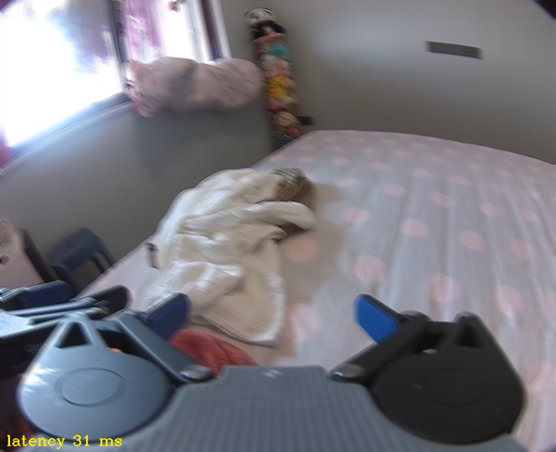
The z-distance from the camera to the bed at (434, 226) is 53.5 centimeters.
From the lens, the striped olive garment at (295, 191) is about 70.8 centimeters away.
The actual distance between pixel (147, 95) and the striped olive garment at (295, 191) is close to 95.7 centimeters.
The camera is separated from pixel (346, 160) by 93.3 centimeters.
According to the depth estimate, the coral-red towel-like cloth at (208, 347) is 27.3 centimeters from the camera.
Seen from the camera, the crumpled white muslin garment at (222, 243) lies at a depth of 49.5 centimeters.
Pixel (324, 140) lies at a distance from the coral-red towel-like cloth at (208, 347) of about 117.4 centimeters.
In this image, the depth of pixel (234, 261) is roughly 49.1 centimeters.
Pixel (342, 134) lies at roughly 129.1 centimeters from the camera.
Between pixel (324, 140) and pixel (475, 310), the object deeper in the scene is pixel (324, 140).
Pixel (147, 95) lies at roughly 105.4 centimeters from the camera.
